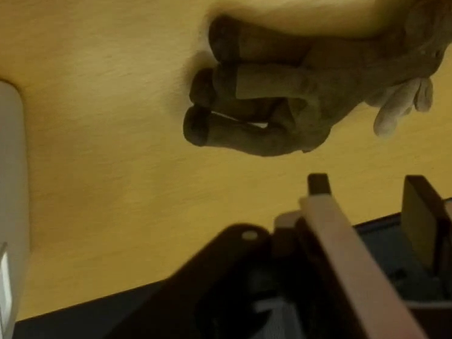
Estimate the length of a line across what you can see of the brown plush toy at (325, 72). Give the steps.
Physical size ≈ 20.1 cm
Endpoints: (189, 94), (444, 54)
Apparent size = √((444 - 189)² + (94 - 54)²) = 258 px
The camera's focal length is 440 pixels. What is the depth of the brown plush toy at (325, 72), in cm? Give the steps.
Depth = focal length × physical size / apparent size = 440 × 20.1 / 258 = 34.3 cm
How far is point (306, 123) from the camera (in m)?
0.365
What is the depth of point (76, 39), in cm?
32.5
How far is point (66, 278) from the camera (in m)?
0.569
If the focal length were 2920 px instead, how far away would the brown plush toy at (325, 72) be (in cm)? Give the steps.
Depth = focal length × physical size / apparent size = 2920 × 20.1 / 258 = 227.5 cm
